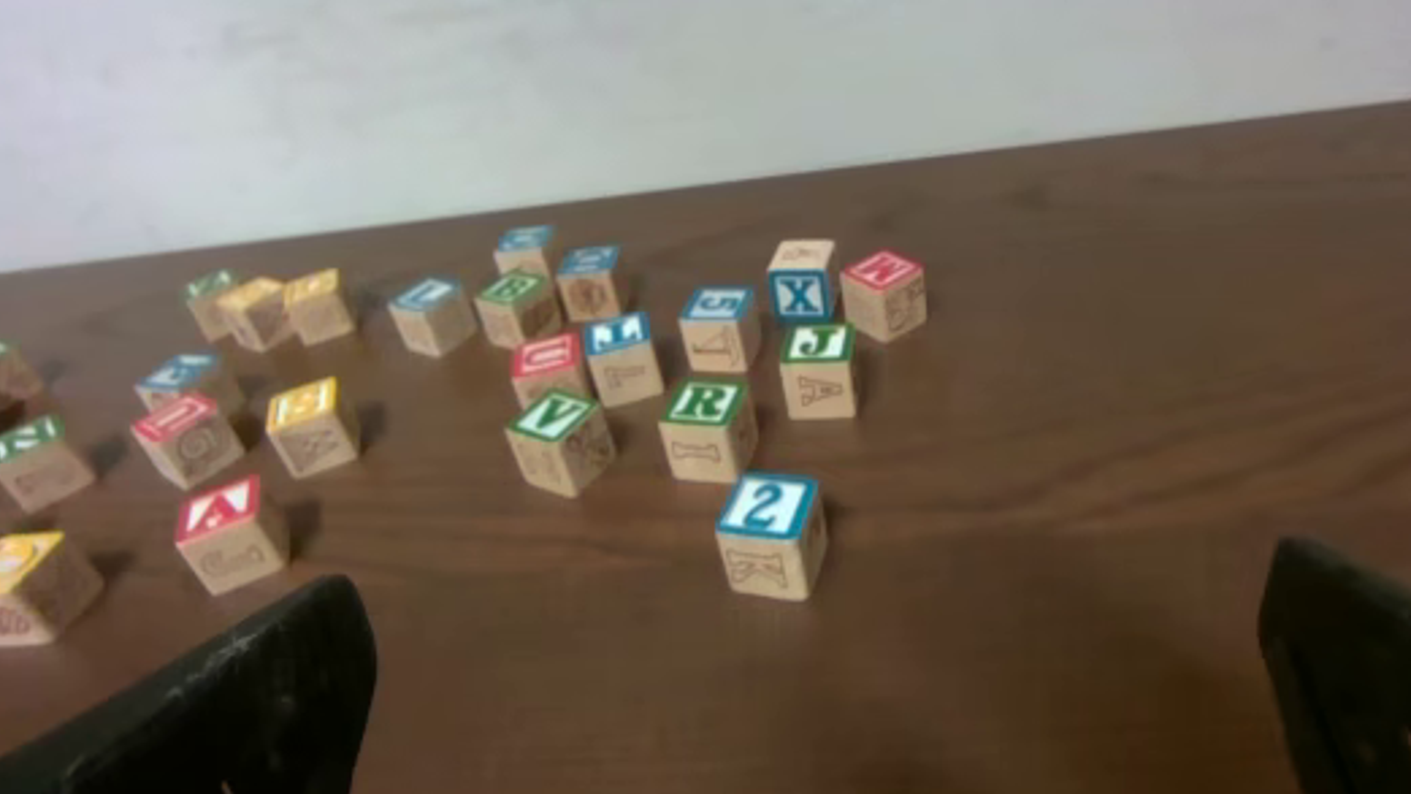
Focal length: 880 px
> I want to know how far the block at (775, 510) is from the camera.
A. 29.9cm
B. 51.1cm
A
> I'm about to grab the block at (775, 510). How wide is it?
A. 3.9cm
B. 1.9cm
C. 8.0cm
A
